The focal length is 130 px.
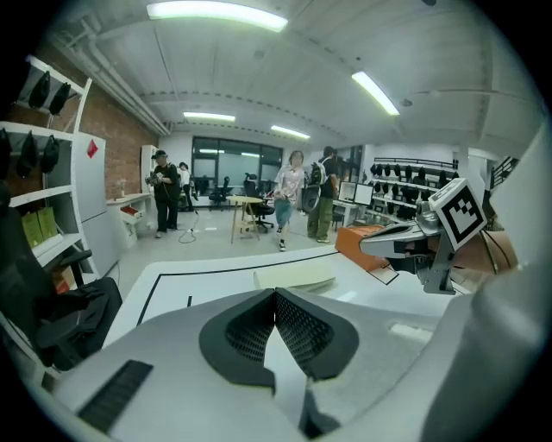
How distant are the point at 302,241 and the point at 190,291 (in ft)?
7.738

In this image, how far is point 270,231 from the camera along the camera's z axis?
273.1 cm

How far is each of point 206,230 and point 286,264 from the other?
100.34 inches

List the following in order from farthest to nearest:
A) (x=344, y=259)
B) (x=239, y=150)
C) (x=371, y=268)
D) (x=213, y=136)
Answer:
(x=239, y=150)
(x=213, y=136)
(x=344, y=259)
(x=371, y=268)

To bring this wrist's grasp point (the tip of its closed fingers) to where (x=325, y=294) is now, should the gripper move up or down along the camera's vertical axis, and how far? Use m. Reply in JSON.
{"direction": "down", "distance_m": 0.087}

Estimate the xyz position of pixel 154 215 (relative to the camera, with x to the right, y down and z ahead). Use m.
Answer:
(-2.916, -0.162, 2.493)

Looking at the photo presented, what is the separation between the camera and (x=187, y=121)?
2.983 m

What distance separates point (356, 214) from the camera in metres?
2.846

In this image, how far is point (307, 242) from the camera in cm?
242.0

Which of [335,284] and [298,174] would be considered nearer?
[335,284]

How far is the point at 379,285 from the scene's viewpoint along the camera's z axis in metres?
0.241

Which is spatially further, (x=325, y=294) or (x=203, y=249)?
(x=203, y=249)

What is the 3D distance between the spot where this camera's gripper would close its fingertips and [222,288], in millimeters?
166

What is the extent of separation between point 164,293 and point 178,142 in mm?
5156

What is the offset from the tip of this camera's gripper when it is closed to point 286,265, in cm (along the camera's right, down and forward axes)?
(2.1, 5.5, 20.4)

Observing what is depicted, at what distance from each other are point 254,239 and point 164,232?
1749 mm

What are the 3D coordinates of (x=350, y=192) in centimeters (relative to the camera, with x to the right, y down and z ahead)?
(175.0, -67.6, 273.4)

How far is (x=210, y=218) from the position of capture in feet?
10.395

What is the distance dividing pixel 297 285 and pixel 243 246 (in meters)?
1.883

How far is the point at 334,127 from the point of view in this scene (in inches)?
121.93

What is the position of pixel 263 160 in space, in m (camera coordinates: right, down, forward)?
(-0.458, -2.450, 4.843)

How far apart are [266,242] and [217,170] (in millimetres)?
3618

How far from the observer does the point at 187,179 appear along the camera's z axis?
339.0 cm

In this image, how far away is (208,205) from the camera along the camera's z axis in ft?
13.752

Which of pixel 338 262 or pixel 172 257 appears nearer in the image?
pixel 338 262

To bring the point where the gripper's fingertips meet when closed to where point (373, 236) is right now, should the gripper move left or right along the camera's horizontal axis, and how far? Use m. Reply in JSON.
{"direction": "right", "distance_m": 0.143}

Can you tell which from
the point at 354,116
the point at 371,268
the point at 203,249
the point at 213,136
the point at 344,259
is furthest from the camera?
the point at 213,136
